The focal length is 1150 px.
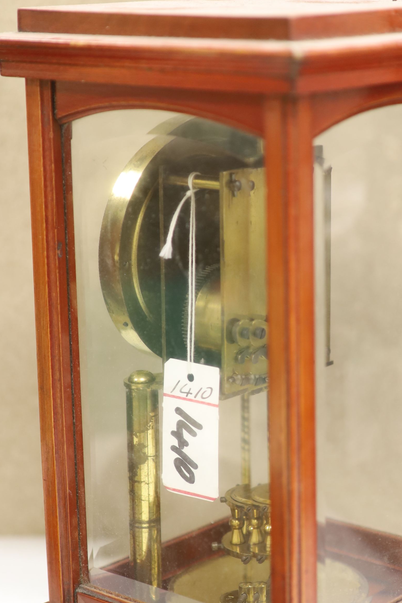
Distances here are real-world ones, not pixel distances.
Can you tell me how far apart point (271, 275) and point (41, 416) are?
0.33m

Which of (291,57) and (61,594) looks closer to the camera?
(291,57)

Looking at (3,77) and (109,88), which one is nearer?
(109,88)

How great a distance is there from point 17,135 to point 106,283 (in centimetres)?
49

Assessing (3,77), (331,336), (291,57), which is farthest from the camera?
(3,77)

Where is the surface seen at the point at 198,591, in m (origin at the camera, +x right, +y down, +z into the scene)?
(0.00, 0.27, 1.08)

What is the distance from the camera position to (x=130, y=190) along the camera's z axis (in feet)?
3.40

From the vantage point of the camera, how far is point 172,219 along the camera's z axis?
1.03 m

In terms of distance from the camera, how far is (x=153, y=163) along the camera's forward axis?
1026 millimetres

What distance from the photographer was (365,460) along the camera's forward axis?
3.44ft

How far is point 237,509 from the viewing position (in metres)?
1.09

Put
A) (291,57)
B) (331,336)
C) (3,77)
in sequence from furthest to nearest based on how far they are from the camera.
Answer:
(3,77) > (331,336) > (291,57)

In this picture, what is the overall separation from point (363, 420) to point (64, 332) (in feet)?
0.95

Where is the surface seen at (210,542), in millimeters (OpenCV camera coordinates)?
(9, 240, 1139)

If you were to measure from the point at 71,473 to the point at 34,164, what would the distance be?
0.29 meters

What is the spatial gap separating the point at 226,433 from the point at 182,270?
15 centimetres

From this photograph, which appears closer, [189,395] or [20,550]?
[189,395]

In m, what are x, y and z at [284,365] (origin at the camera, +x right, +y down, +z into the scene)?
(0.07, 0.05, 0.89)

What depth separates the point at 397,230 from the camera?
1052 mm

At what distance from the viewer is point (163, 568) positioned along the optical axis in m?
1.11

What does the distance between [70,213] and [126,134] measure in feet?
0.31

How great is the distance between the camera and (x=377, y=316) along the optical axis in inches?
41.6

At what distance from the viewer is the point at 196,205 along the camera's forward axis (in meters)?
1.02
